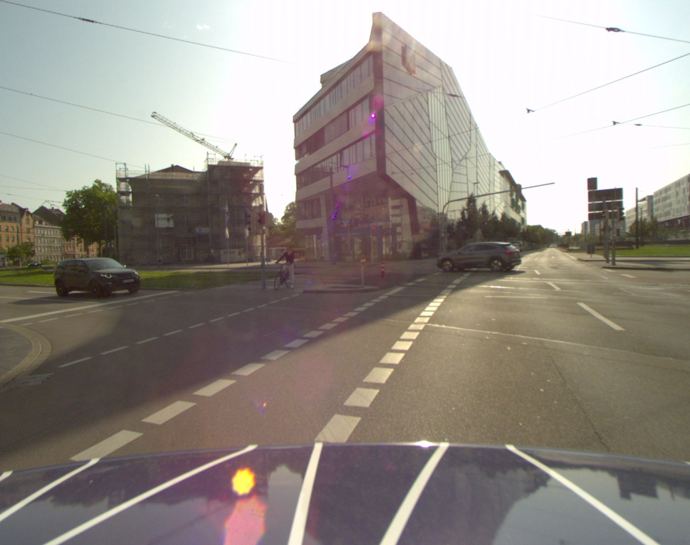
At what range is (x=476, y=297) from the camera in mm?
11338

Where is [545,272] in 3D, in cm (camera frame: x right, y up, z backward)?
(959, 2, -1875)

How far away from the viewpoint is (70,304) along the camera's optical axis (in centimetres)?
1382

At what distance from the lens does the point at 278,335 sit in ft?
24.7

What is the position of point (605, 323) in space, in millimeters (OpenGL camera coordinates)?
(4877, -932, -7461)

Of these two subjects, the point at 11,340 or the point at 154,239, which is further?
the point at 154,239

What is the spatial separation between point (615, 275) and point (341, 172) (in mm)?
27641

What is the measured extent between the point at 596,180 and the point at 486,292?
21987 mm

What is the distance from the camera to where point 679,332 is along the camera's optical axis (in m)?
6.66

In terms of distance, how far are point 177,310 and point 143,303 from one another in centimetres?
306

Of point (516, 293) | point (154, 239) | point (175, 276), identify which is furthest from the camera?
point (154, 239)

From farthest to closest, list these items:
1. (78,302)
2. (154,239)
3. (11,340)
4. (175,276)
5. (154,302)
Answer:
(154,239), (175,276), (78,302), (154,302), (11,340)

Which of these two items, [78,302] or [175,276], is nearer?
[78,302]

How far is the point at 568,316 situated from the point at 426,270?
1555 centimetres

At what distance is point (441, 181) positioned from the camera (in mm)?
47102

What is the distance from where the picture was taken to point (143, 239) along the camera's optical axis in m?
51.9

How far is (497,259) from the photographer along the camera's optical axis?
19801 millimetres

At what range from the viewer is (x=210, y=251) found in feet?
183

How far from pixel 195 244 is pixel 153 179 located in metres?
11.0

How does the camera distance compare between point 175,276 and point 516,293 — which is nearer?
point 516,293

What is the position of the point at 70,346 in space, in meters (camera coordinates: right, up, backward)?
(-5.70, -1.52, -7.40)

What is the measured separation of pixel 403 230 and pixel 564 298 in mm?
32511

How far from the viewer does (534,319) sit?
26.3 feet
